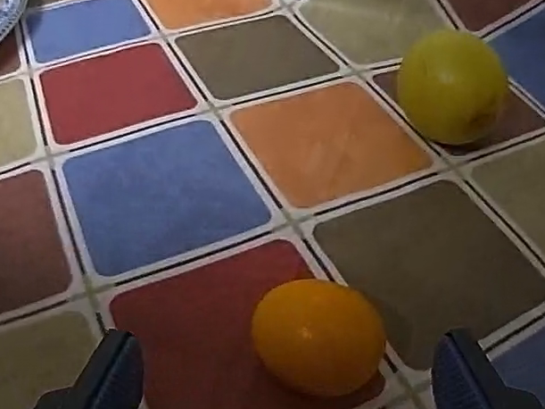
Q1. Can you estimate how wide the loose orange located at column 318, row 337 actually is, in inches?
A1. 1.5 in

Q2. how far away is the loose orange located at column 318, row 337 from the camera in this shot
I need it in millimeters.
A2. 143 mm

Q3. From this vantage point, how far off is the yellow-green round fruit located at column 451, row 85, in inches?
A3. 8.4 in

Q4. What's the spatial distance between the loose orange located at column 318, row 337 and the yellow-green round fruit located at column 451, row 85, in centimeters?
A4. 12.2 cm

